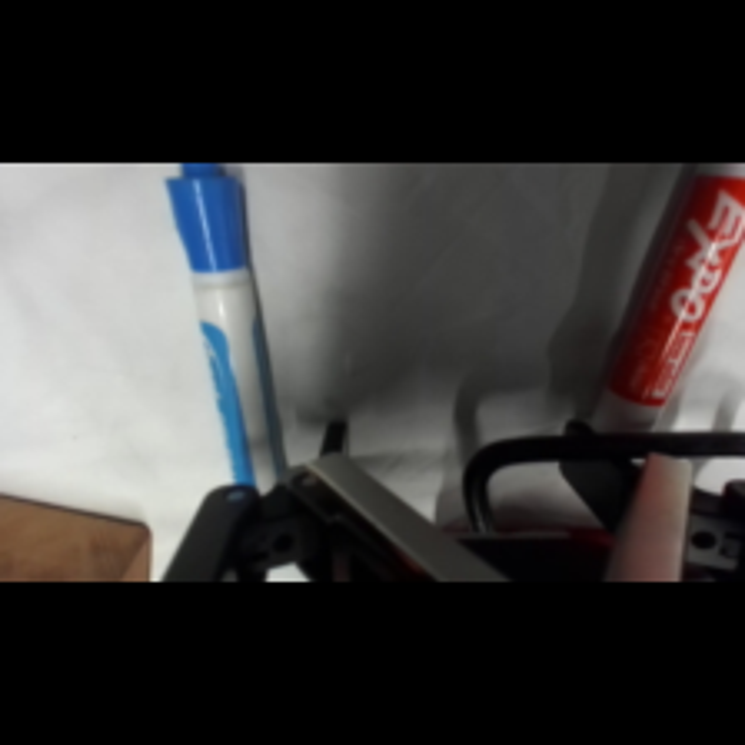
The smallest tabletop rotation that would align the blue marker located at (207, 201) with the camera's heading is 4°.
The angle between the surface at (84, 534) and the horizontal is 84°.
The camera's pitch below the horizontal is 65°.
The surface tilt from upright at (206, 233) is 82°.
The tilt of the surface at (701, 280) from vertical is 84°.
